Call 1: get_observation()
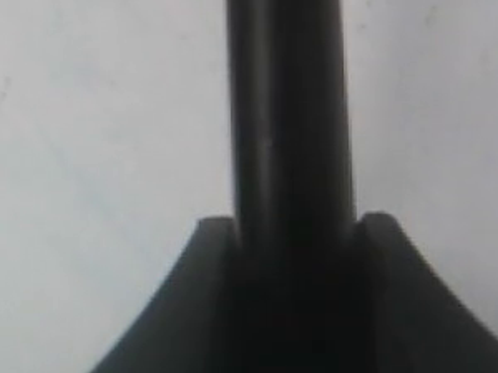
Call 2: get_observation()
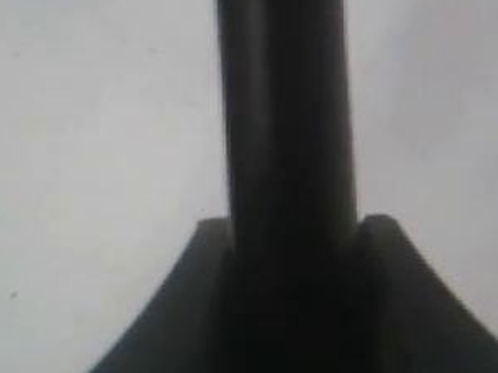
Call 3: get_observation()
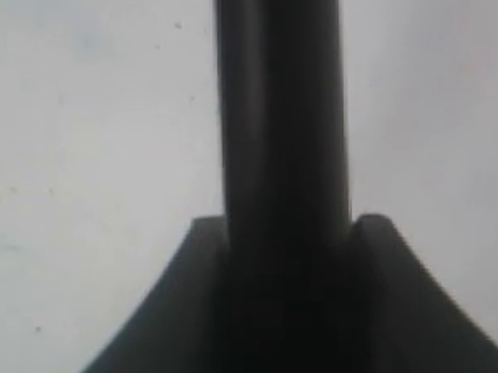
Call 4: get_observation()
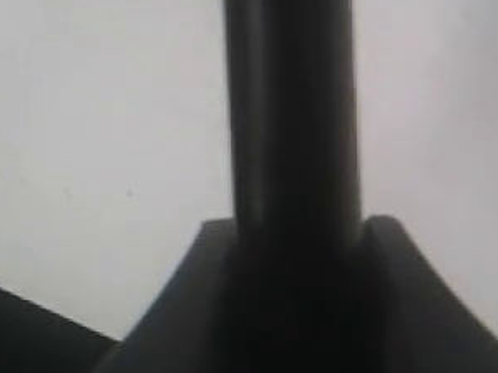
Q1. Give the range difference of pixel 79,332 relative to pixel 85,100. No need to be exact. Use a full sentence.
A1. In this image, pixel 79,332 is behind pixel 85,100 by roughly 6 cm.

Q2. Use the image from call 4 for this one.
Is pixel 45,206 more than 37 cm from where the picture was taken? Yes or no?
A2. no

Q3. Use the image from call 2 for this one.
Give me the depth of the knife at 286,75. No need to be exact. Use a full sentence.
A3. The camera sees the knife at 286,75 at a depth of 9 cm.

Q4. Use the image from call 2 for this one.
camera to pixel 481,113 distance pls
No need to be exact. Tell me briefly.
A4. The scene depth at pixel 481,113 is 14 cm.

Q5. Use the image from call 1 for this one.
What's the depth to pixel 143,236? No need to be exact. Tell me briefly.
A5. The range from the camera to pixel 143,236 is 17 cm.

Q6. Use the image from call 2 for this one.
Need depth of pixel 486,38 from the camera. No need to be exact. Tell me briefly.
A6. The photo places pixel 486,38 at a depth of 13 cm.

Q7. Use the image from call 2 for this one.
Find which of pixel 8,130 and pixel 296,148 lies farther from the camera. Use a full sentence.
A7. Of pixel 8,130 and pixel 296,148, the camera is farther from pixel 8,130.

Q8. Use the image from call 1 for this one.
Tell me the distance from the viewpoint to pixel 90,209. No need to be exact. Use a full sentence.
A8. The estimated depth of pixel 90,209 from the camera is 17 cm.

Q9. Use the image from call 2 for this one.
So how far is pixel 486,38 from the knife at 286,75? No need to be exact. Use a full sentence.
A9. In the real scene, pixel 486,38 and the knife at 286,75 are separated by 5 cm, point to point.

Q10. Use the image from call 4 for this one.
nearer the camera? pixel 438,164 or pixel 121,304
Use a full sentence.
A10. For pixel 438,164 versus pixel 121,304, closer to the camera is pixel 438,164.

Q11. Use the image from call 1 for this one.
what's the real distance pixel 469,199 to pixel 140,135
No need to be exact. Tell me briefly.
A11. Pixel 469,199 and pixel 140,135 are 6 cm apart.

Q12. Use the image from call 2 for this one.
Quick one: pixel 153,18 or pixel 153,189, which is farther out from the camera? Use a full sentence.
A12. Between pixel 153,189 and pixel 153,18, the one lying at greater depth is pixel 153,189.

